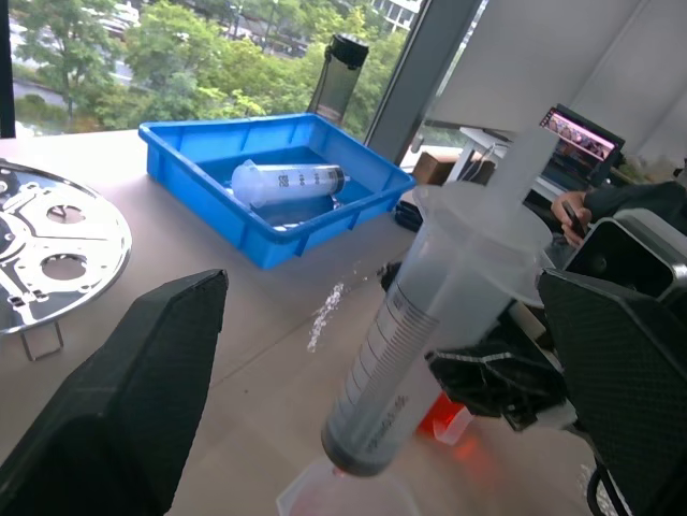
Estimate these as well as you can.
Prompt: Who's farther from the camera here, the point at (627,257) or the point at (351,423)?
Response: the point at (351,423)

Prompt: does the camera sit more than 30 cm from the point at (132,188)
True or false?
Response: true

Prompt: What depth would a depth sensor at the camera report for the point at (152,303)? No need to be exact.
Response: 7 cm

